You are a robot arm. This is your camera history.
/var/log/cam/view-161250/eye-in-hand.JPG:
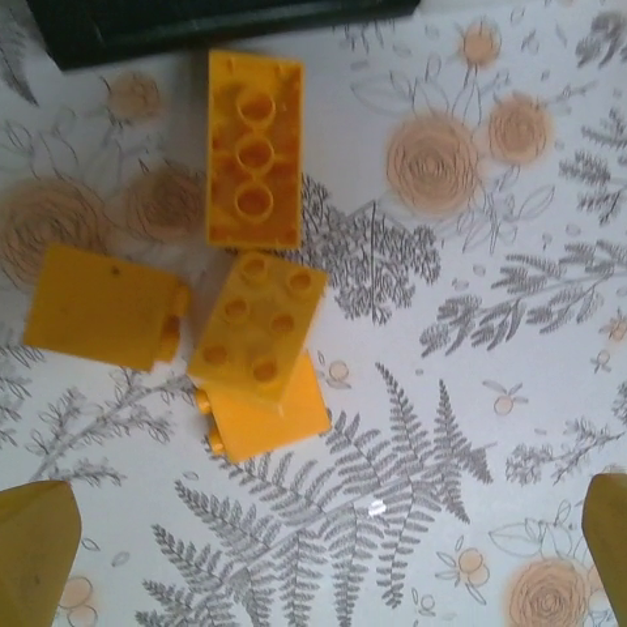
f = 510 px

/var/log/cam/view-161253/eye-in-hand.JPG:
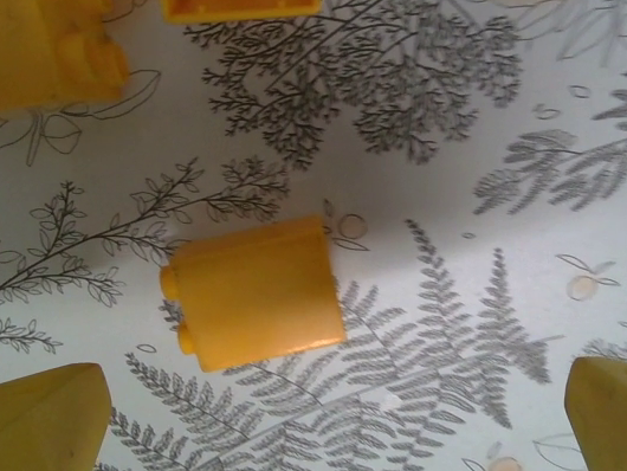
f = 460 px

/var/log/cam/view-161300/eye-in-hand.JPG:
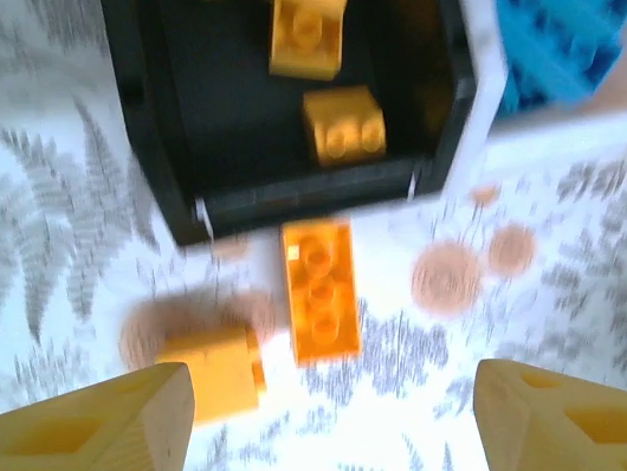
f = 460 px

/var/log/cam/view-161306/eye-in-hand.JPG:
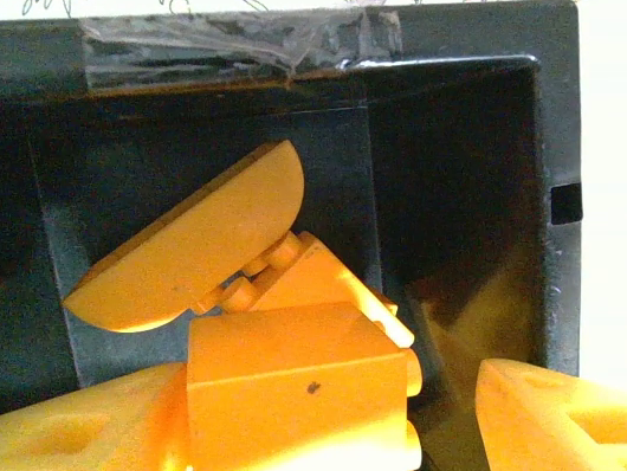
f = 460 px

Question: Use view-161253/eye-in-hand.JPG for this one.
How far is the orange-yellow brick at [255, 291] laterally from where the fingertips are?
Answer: 1.9 cm to the left

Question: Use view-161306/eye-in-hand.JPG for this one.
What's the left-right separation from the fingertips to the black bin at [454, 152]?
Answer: 2.8 cm to the right

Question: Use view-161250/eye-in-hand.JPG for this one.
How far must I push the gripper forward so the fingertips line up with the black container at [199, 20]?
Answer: 10.9 cm

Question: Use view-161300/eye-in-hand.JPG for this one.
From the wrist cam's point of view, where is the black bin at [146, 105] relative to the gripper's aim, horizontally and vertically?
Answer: 5.9 cm to the left, then 3.9 cm up

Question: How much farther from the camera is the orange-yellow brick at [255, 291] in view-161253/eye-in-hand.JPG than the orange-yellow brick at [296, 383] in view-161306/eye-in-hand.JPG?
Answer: 3.1 cm

